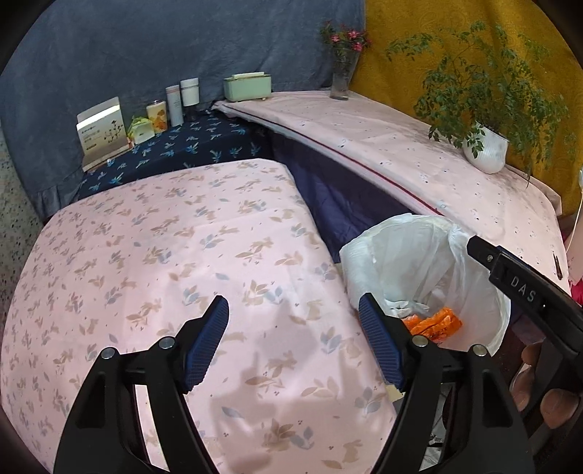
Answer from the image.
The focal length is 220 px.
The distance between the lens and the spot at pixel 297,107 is 74.0 cm.
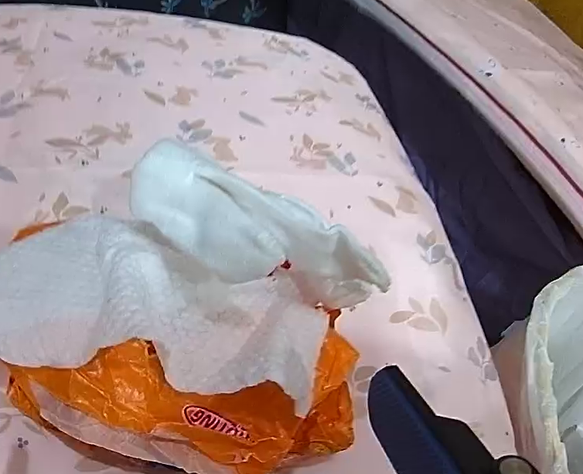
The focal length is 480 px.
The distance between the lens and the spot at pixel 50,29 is 31.7 cm.
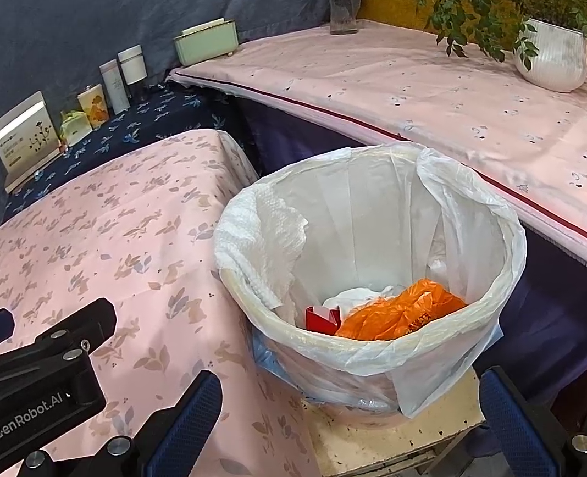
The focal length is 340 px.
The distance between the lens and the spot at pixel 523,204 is 25.5 cm.
